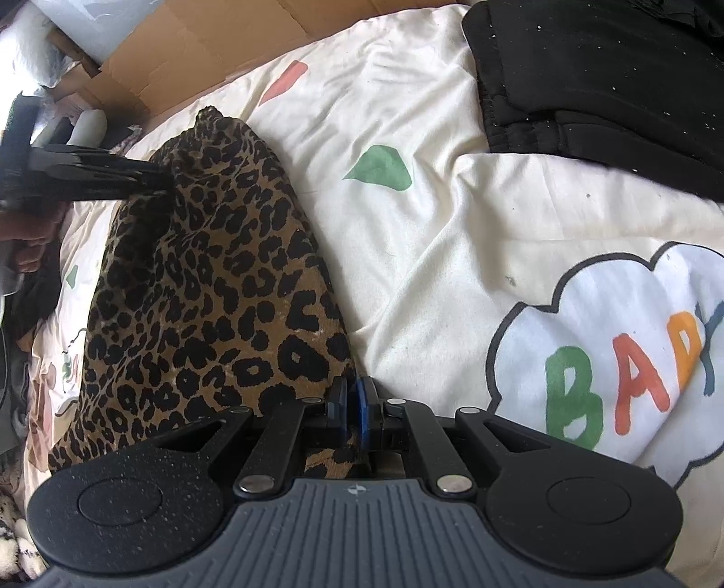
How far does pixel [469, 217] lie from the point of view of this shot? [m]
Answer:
0.151 m from the camera.
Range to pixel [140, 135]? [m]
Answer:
0.595 m or so.
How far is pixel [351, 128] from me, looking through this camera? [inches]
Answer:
9.5 in from the camera.
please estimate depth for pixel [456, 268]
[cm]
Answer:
It's roughly 14.5 cm from the lens.
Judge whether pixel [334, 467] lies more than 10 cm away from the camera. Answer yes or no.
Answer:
Yes
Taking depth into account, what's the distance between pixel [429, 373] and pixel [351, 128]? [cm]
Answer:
20.1 cm
